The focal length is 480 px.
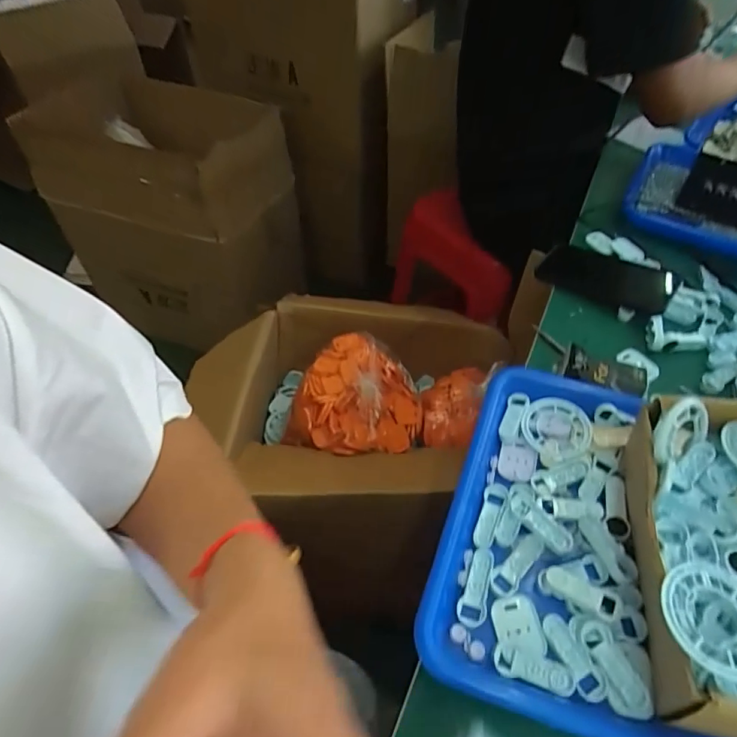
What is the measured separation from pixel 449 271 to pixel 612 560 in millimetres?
801

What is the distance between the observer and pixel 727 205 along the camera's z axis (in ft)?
1.859

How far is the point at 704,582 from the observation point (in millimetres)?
241

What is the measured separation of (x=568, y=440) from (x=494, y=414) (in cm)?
6.4

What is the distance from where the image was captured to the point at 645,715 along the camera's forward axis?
258mm

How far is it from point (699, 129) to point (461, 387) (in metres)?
0.598

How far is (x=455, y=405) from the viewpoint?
0.766 m

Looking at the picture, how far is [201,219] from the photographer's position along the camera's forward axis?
42.93 inches

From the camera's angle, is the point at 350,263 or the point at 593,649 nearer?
the point at 593,649

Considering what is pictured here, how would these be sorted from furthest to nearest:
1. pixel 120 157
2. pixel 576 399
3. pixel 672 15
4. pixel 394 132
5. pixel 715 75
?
pixel 394 132 → pixel 120 157 → pixel 672 15 → pixel 715 75 → pixel 576 399

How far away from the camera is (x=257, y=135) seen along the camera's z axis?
1.071 metres

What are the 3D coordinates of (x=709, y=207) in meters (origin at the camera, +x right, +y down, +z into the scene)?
(0.448, -0.211, 0.581)

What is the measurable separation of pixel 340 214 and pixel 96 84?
0.838m

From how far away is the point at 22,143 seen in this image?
1.183 metres

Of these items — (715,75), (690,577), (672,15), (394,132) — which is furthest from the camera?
(394,132)

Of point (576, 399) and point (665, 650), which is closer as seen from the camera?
point (665, 650)

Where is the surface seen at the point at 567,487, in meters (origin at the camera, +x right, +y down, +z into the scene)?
(0.157, 0.093, 0.354)

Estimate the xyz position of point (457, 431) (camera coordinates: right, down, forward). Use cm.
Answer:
(14.3, 10.0, 72.8)

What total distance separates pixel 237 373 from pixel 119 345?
1.961ft

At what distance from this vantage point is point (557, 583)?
0.301 meters

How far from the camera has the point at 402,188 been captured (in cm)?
179.3

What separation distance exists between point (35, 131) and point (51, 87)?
0.638 m

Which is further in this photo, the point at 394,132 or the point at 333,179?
the point at 394,132
